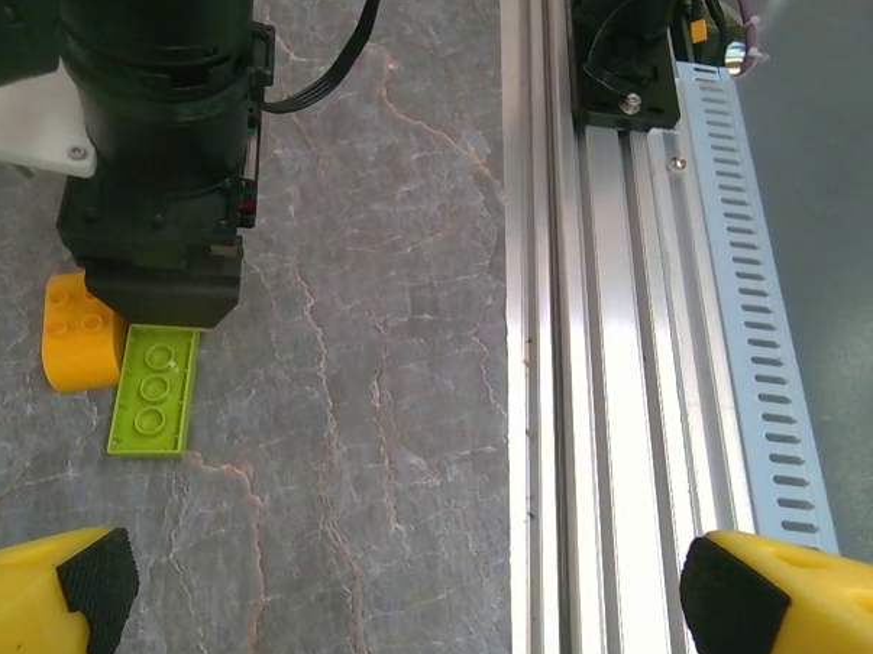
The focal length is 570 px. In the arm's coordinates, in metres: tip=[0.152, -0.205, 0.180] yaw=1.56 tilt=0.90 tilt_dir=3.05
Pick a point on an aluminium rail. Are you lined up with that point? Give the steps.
Aluminium rail: pixel (627, 361)
Spot straight below the gripper: (373, 594)
Offset right in the picture ≈ 0.135 m
Offset up in the picture ≈ 0.115 m
Picture right, in the arm's axes = (cos(yaw), sin(yaw)) = (cos(1.56), sin(1.56)) = (0.011, 1.000)
Picture up, in the arm's axes = (-sin(yaw), cos(yaw)) = (-1.000, 0.011)
Move = offset right × picture right + offset up × picture up = 0.135 × (0.011, 1.000) + 0.115 × (-1.000, 0.011) = (-0.114, 0.136) m
New position = tip + move = (0.152, -0.205) + (-0.114, 0.136) = (0.038, -0.069) m
Length of the move = √((-0.114)² + 0.136²) = 0.177 m
Lined up (within 0.02 m)? 0.177 ≥ 0.02, so no
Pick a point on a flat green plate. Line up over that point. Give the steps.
Flat green plate: pixel (154, 392)
Spot straight below the gripper: (373, 594)
Offset right in the picture ≈ -0.106 m
Offset up in the picture ≈ 0.087 m
Picture right, in the arm's axes = (cos(yaw), sin(yaw)) = (cos(1.56), sin(1.56)) = (0.011, 1.000)
Picture up, in the arm's axes = (-sin(yaw), cos(yaw)) = (-1.000, 0.011)
Move = offset right × picture right + offset up × picture up = -0.106 × (0.011, 1.000) + 0.087 × (-1.000, 0.011) = (-0.088, -0.105) m
New position = tip + move = (0.152, -0.205) + (-0.088, -0.105) = (0.064, -0.310) m
Length of the move = √((-0.088)² + (-0.105)²) = 0.137 m
Lined up already (within 0.02 m)? 0.137 ≥ 0.02, so no
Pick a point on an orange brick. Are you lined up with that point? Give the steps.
Orange brick: pixel (78, 334)
Spot straight below the gripper: (373, 594)
Offset right in the picture ≈ -0.141 m
Offset up in the picture ≈ 0.110 m
Picture right, in the arm's axes = (cos(yaw), sin(yaw)) = (cos(1.56), sin(1.56)) = (0.011, 1.000)
Picture up, in the arm's axes = (-sin(yaw), cos(yaw)) = (-1.000, 0.011)
Move = offset right × picture right + offset up × picture up = -0.141 × (0.011, 1.000) + 0.110 × (-1.000, 0.011) = (-0.112, -0.140) m
New position = tip + move = (0.152, -0.205) + (-0.112, -0.140) = (0.040, -0.345) m
Length of the move = √((-0.112)² + (-0.140)²) = 0.179 m
Lined up (within 0.02 m)? 0.179 ≥ 0.02, so no
